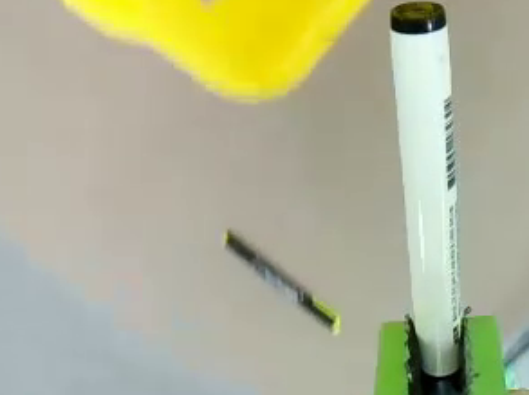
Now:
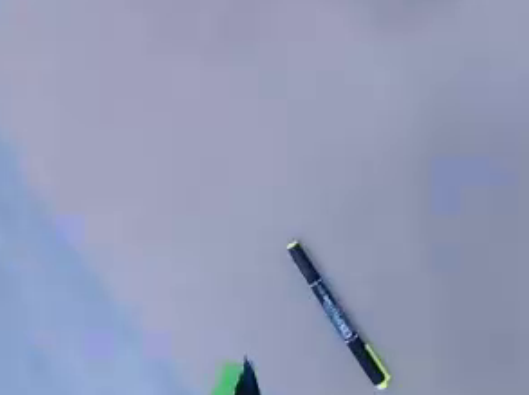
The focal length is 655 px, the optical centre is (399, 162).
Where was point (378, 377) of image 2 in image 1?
[328, 322]
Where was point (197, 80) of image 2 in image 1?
[95, 120]
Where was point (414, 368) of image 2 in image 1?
[359, 310]
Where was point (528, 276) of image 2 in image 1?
hidden
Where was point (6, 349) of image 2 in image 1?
[22, 290]
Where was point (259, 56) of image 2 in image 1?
[140, 89]
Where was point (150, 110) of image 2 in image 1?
[66, 153]
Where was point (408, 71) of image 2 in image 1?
hidden
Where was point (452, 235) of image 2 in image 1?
[358, 201]
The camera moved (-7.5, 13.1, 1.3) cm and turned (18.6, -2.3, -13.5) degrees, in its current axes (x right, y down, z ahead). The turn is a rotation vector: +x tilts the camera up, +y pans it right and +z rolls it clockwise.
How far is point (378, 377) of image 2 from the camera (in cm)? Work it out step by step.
In image 1: (328, 322)
Lens distortion: too large to triangulate
Estimated depth ≈ 48.4 cm
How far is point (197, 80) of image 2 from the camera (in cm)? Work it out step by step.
In image 1: (95, 120)
Lens distortion: too large to triangulate
Estimated depth ≈ 47.2 cm
